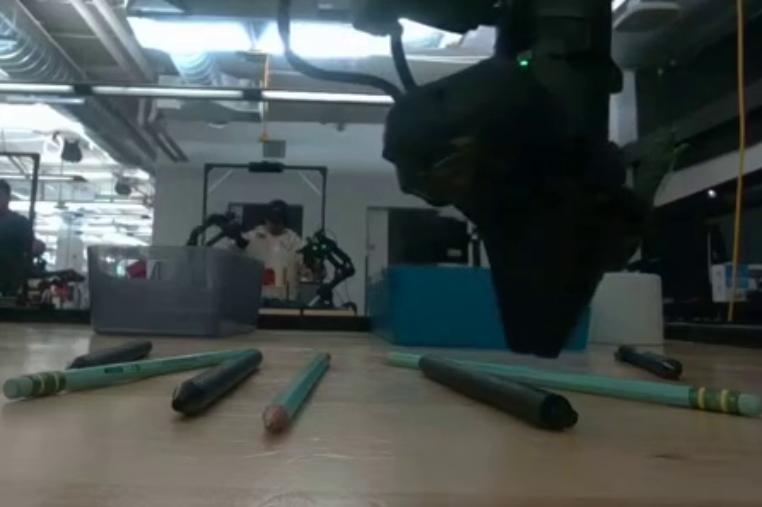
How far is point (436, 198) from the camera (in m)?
0.335
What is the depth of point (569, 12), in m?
0.261
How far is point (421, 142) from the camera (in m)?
0.218
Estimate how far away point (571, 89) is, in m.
0.253
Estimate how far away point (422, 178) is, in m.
0.311
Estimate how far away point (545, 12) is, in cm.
26.4
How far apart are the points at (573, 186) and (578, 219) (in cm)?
1.9
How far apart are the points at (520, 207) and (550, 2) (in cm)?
10.0
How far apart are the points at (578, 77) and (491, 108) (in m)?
0.088
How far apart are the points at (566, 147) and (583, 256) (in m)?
0.063
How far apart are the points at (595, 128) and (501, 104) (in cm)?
8.2
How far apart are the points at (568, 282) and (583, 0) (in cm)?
13.3
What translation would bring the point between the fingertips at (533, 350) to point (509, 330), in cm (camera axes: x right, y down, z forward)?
-1.4, -1.1, -0.8
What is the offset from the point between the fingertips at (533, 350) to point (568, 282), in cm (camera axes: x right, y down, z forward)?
2.1, -3.1, 1.1
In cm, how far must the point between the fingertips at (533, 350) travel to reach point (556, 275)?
4.1
